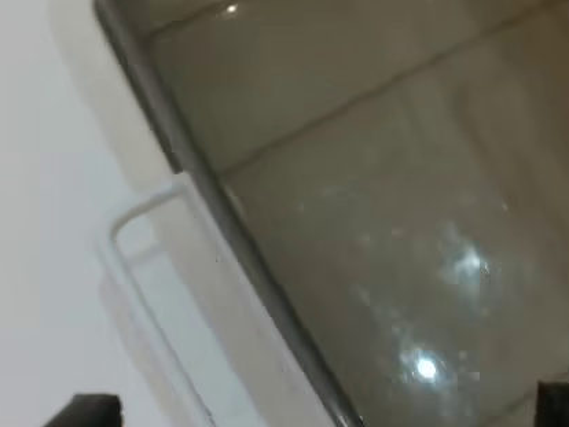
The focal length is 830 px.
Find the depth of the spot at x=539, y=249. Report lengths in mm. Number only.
315
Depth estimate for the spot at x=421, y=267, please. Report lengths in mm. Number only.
313
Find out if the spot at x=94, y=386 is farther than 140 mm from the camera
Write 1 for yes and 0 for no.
1
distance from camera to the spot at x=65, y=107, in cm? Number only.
32.5
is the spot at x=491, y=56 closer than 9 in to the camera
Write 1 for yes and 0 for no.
0
